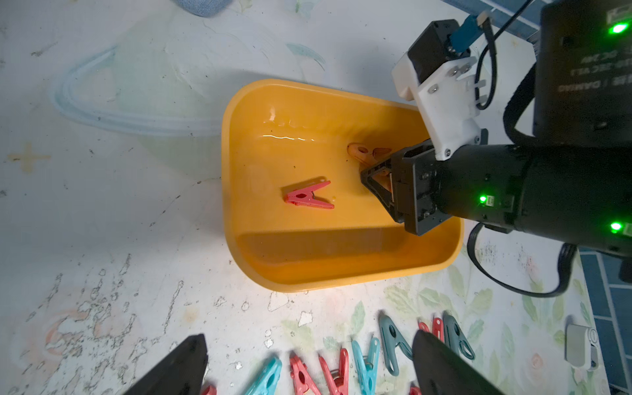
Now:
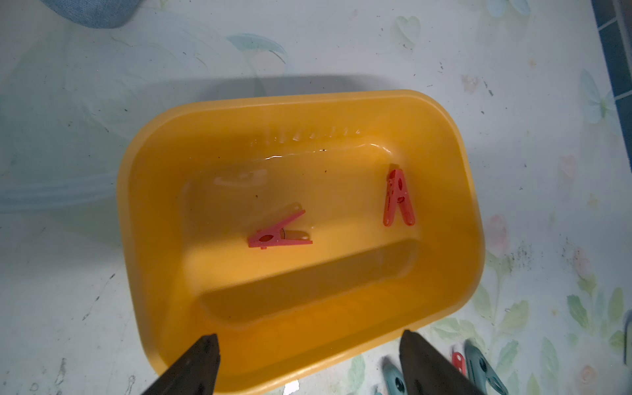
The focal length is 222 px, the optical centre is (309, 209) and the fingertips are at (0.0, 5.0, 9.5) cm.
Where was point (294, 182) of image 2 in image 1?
[324, 161]
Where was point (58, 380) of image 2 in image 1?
[122, 271]
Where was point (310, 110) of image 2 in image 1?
[351, 102]
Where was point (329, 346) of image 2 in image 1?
[334, 276]
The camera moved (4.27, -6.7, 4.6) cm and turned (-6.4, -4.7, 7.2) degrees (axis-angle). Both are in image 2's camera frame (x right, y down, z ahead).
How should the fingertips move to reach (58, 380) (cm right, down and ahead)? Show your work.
Same point in image 1: (122, 271)
Lens distortion: small
With the camera's turn undone = (122, 271) rotated by (6.4, 4.7, -7.2) degrees = (163, 262)
Disparity in y = 262 - 380 = -118 px
Pixels from centre = 262 - 209 = 53 px
Depth = (focal length * move down - pixels from centre * move ahead) / disparity = (222 * (-6.7) - 53 * 4.6) / (-118) = (-1487.4 - 243.8) / (-118) = -1731.2 / (-118) = 14.7 cm
Right of the camera ~ -16.9 cm
Down from the camera ~ 10.7 cm
From the fingertips = (right, down, depth) - fingertips = (-16.9, 10.7, 14.7) - (0.0, 5.0, 9.5) = (-16.9, 5.7, 5.2) cm
Between the fingers? no
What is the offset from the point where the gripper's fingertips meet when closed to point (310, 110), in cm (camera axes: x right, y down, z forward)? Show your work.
Same point in image 1: (351, 102)
Lens distortion: small
With the camera's turn undone = (351, 102) rotated by (6.4, 4.7, -7.2) degrees = (357, 61)
Disparity in y = 61 - 110 = -49 px
Pixels from centre = 61 - 209 = -148 px
Depth = (focal length * move down - pixels from centre * move ahead) / disparity = (222 * (-6.7) - (-148) * 4.6) / (-49) = (-1487.4 - (-680.8)) / (-49) = -806.6 / (-49) = 16.5 cm
Right of the camera ~ 0.1 cm
Down from the camera ~ -7.0 cm
From the fingertips = (right, down, depth) - fingertips = (0.1, -7.0, 16.5) - (0.0, 5.0, 9.5) = (0.1, -12.0, 7.0) cm
Between the fingers? no
